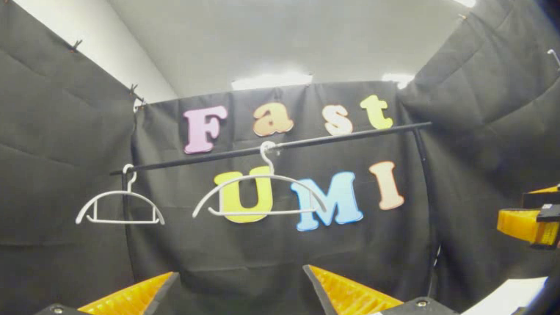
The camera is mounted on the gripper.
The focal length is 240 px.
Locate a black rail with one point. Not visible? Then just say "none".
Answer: column 282, row 145
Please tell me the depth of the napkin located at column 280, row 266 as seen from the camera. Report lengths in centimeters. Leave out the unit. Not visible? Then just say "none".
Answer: none
